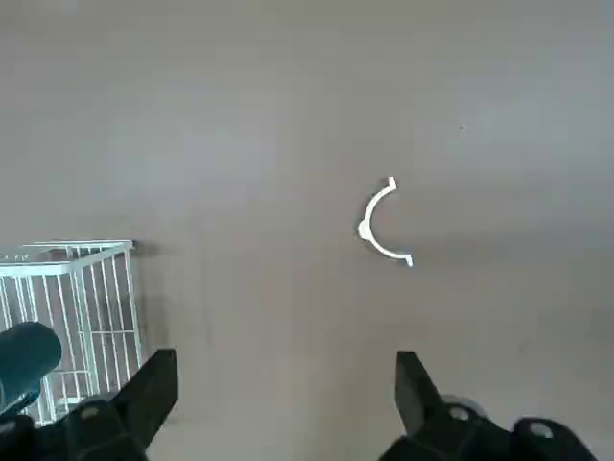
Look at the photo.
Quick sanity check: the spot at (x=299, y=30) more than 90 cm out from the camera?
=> no
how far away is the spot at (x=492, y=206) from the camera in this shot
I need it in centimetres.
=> Somewhere near 61 cm.
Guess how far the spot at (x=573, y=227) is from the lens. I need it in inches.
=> It's roughly 24 in from the lens.
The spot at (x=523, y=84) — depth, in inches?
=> Close to 23 in.
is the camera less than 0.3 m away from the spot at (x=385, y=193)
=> no
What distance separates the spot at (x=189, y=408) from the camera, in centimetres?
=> 69 cm from the camera.
